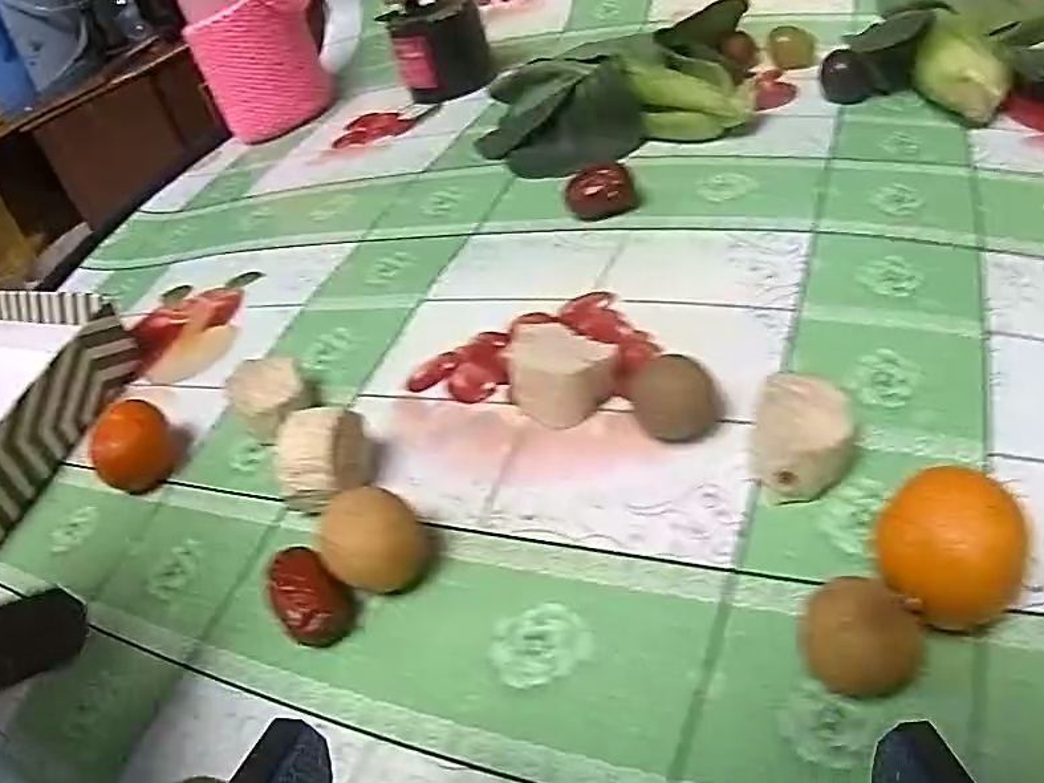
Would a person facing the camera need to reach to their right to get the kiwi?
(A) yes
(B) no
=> (B)
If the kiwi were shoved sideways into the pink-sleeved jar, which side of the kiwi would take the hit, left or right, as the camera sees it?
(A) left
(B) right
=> (A)
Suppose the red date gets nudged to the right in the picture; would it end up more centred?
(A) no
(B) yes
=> (B)
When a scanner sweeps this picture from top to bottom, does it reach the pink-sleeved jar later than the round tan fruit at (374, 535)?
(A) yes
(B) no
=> (B)
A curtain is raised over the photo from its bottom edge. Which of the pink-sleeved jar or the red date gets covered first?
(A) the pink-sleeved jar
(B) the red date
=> (B)
